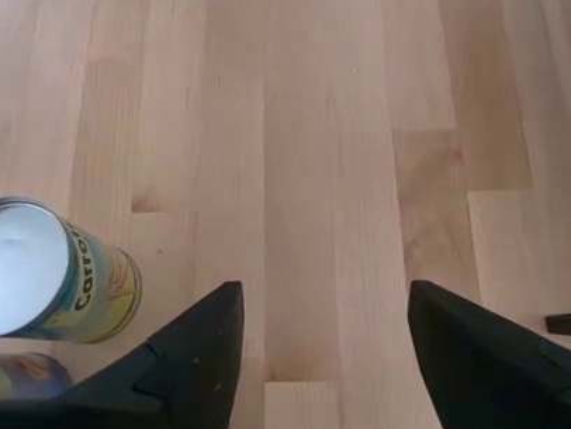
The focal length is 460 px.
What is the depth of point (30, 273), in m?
0.215
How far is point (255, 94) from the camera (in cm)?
34.4
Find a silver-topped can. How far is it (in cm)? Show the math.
Pixel: (30, 282)
Endpoints: (32, 338), (40, 204)
Size in pixels = sqrt((40 - 32)^2 + (338 - 204)^2) = 134 px
Physical size ≈ 6.4 cm
Distance from the camera = focal length * physical size / size in pixels = 460 * 6.4 / 134 = 22.0 cm
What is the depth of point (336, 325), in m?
0.294
